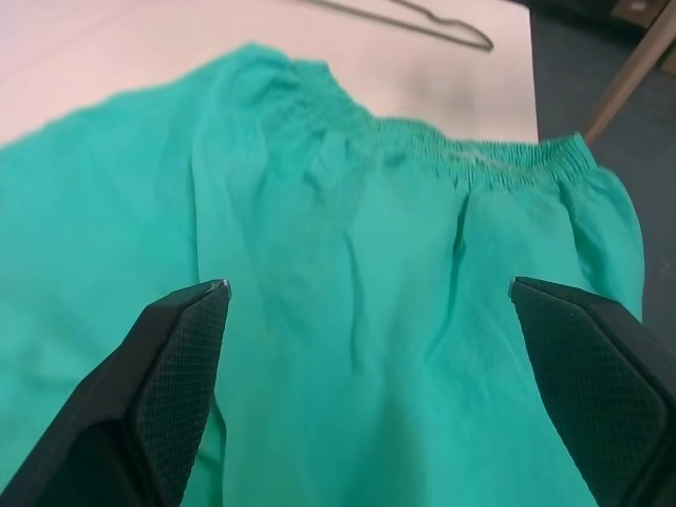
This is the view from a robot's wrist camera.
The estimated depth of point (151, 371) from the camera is 0.064 m.
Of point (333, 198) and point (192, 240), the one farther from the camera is point (333, 198).
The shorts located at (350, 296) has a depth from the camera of 0.192 m.
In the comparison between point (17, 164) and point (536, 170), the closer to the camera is point (17, 164).
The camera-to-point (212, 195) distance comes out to 0.209 m.
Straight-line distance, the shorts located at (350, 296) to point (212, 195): 0.086 m.
